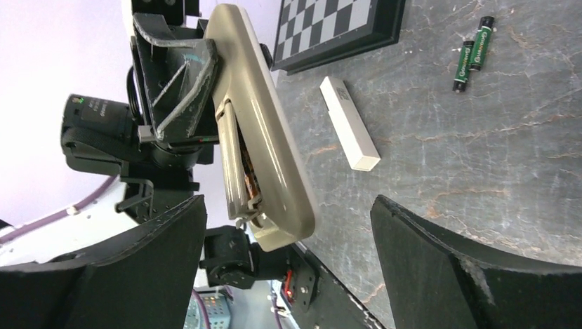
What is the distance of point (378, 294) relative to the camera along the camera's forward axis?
1.085 ft

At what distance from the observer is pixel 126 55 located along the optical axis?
62.6 centimetres

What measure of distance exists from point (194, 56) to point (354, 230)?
0.292 meters

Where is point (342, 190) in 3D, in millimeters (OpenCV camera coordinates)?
(70, 36, 415)

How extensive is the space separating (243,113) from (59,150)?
0.650 meters

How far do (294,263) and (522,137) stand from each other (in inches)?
14.34

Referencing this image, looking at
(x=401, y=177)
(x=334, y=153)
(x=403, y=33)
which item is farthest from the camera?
(x=334, y=153)

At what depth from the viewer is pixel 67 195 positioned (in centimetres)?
64.1

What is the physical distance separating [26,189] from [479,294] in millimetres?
793

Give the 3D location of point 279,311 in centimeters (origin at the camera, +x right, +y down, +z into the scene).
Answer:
(-1.9, 25.6, 52.3)

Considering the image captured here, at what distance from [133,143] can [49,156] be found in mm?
481

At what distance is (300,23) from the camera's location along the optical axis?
0.506 meters

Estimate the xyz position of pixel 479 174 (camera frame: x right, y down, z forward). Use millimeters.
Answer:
(154, 8, 245)

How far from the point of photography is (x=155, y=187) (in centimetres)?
30.8

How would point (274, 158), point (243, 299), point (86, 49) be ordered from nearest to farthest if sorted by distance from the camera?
1. point (274, 158)
2. point (86, 49)
3. point (243, 299)

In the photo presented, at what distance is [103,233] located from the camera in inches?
12.77

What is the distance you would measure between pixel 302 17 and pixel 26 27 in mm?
507

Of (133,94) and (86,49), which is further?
(86,49)

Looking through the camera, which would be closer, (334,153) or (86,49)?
(334,153)

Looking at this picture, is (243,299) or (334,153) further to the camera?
(243,299)

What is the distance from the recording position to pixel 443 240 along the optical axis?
89 millimetres

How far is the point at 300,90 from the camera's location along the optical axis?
0.569m

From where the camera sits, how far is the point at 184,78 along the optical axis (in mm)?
183
